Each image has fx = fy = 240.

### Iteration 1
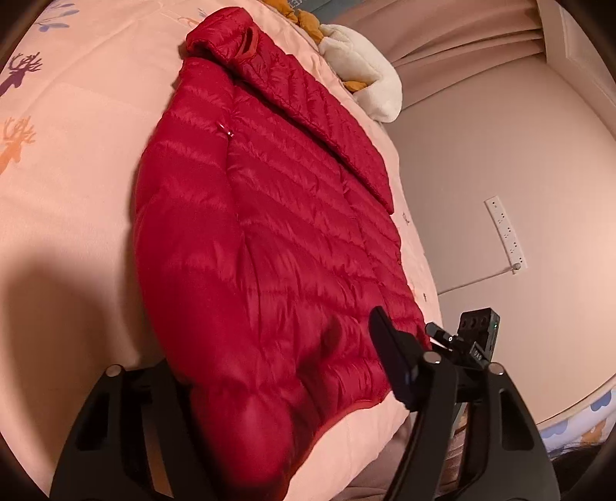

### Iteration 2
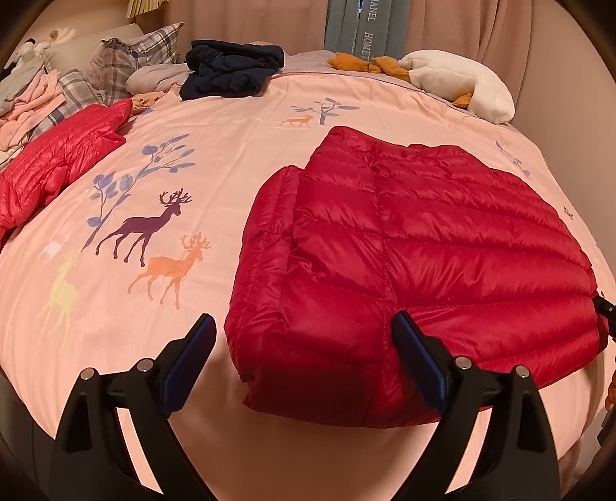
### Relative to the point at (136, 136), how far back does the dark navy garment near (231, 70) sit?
10.8 cm

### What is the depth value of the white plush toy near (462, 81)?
53.0 cm

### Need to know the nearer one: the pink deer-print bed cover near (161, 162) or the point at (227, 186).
the point at (227, 186)

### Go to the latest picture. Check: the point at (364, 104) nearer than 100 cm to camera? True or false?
true

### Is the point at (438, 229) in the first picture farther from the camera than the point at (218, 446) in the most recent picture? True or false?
true

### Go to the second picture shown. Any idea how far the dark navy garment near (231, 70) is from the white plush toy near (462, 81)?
75.9 cm

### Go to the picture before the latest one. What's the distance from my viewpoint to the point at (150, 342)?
8.0 cm

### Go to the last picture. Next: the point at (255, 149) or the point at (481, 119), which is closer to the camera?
the point at (255, 149)

